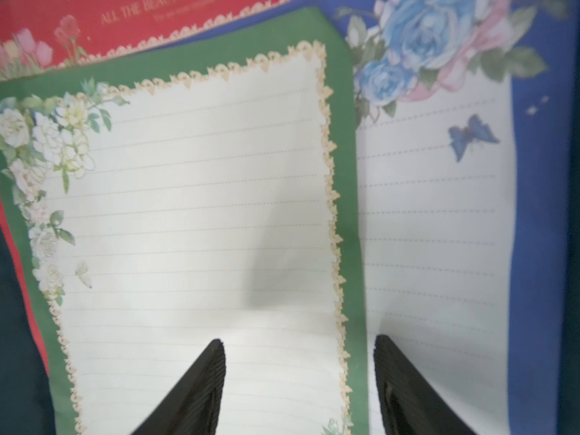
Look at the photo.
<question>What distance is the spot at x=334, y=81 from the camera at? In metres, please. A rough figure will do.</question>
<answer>approx. 0.08 m</answer>
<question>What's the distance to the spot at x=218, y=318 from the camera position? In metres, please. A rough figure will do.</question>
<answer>approx. 0.11 m</answer>
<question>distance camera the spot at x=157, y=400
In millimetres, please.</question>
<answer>approx. 133 mm</answer>
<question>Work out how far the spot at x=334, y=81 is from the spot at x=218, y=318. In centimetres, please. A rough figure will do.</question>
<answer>approx. 10 cm</answer>
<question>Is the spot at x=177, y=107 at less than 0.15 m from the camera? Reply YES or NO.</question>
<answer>YES</answer>
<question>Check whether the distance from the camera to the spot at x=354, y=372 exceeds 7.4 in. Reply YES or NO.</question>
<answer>NO</answer>
